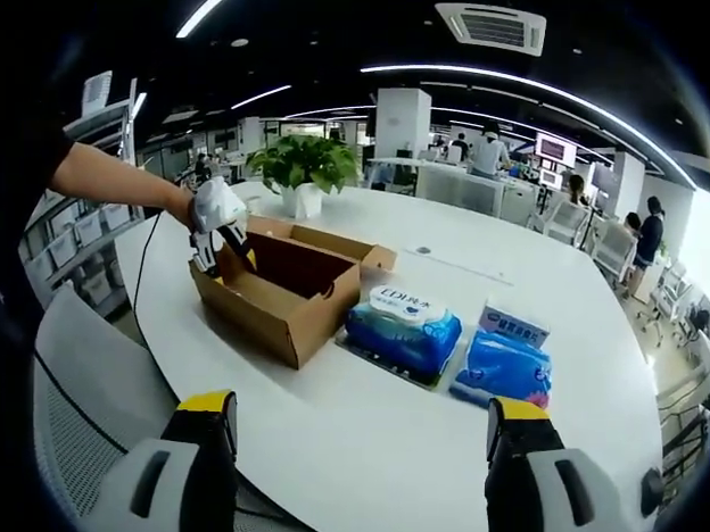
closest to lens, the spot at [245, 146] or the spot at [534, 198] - The spot at [534, 198]
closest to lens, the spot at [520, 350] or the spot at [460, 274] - The spot at [520, 350]
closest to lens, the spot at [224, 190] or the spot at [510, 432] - The spot at [510, 432]
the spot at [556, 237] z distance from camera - 180.0 cm
